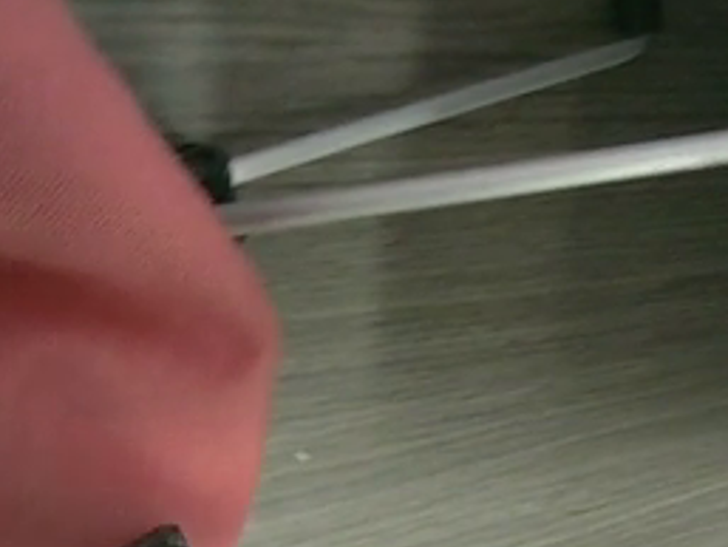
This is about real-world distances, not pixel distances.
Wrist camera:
Measured point to point, point (684, 522) and point (284, 233) are 6.0 inches apart.
The distance from the camera to point (284, 233) comes out to 8.8 inches.
The estimated depth of point (446, 120) from the camera is 9.2 inches.
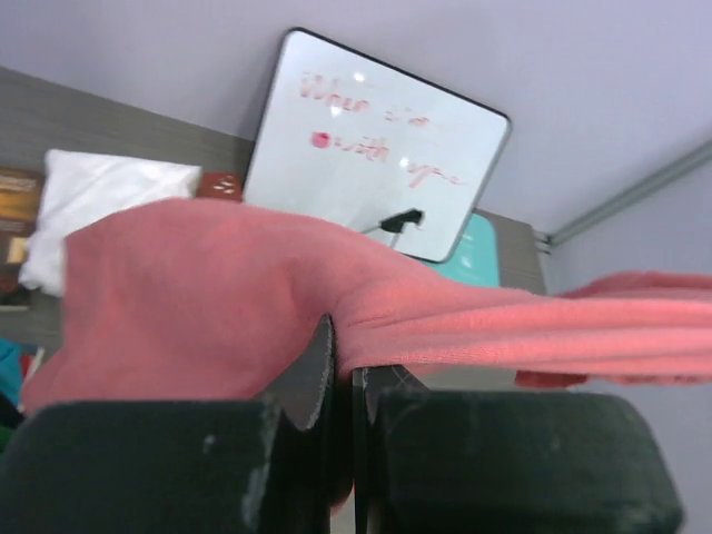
Measured point to point, point (248, 127) and point (399, 298) are 28.4 inches apart.
The distance from the camera to point (399, 298) comes out to 5.3 inches.
The estimated depth of point (550, 188) from the camera is 37.3 inches.
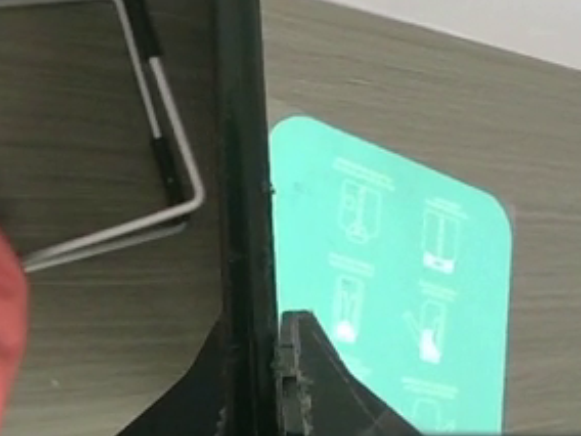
Measured point to point, point (5, 156) and point (457, 127) are 14.7 inches apart.
The distance from the camera to point (295, 205) comes out to 21.7 inches.
The estimated depth of point (15, 105) from the camera is 17.6 inches.
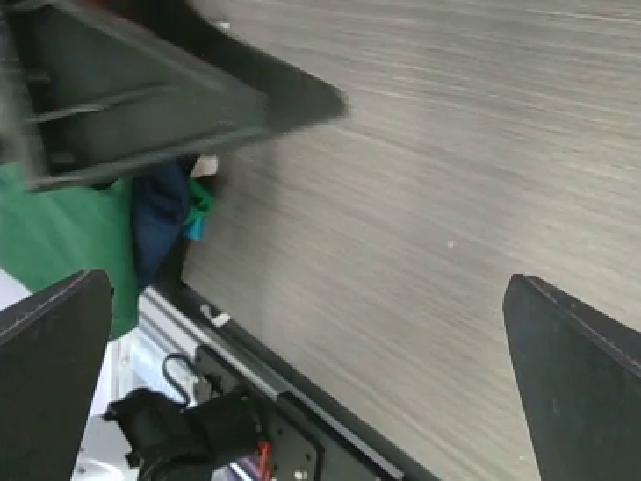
Measured point to point, point (366, 360) and point (118, 157) are 13.6 inches apart.
The distance from the camera to point (569, 230) comes out to 15.5 inches.
The estimated depth of point (118, 157) from the camera is 9.5 inches.
